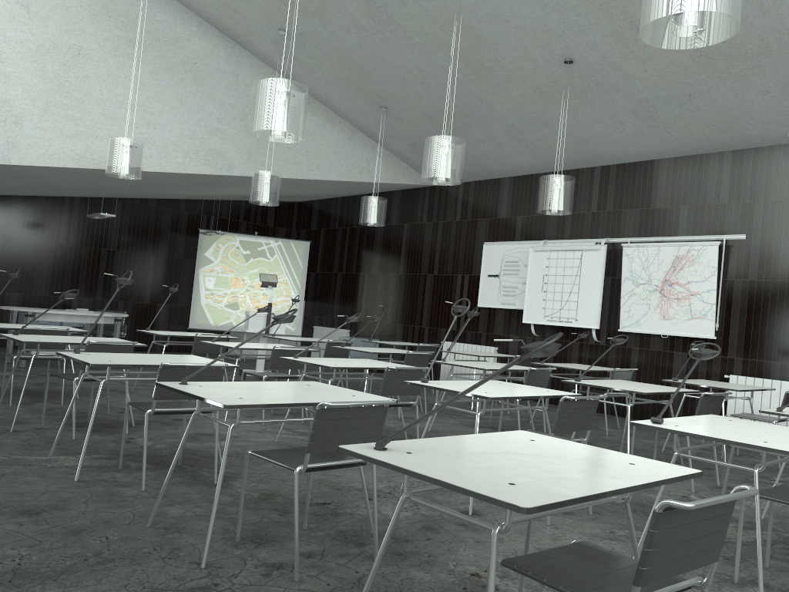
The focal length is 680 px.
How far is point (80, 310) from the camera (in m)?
9.22
